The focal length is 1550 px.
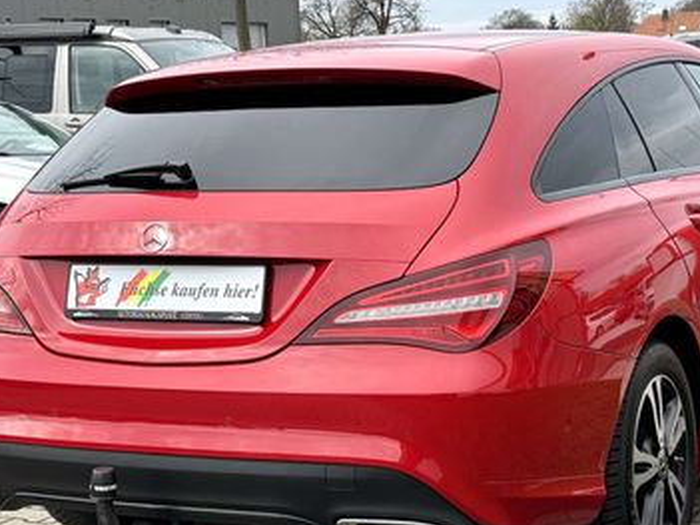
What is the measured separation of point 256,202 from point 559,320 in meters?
0.85

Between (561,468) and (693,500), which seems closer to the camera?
(561,468)

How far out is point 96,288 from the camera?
4.19 metres

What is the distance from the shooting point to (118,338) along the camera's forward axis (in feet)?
13.5

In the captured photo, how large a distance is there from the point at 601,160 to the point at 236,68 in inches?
43.6

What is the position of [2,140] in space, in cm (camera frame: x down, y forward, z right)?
(-93, 1198, -266)

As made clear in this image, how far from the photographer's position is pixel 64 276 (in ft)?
14.0

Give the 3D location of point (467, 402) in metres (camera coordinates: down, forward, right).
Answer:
(0.34, 3.75, 0.29)

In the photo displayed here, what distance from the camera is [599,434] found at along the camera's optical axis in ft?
13.5

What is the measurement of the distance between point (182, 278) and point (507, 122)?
98cm

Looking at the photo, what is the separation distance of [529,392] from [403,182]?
64 centimetres

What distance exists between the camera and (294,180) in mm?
4143

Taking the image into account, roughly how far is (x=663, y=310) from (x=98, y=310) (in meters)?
1.61

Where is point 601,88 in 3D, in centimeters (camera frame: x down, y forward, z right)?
(-53, 476, 77)

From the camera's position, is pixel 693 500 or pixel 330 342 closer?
pixel 330 342

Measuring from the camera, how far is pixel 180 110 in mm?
4593

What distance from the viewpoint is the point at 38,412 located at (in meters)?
4.14

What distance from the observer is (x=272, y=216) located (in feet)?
13.3

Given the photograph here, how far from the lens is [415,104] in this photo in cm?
426

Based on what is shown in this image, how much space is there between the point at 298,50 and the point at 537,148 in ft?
3.07

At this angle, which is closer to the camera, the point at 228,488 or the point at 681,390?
the point at 228,488
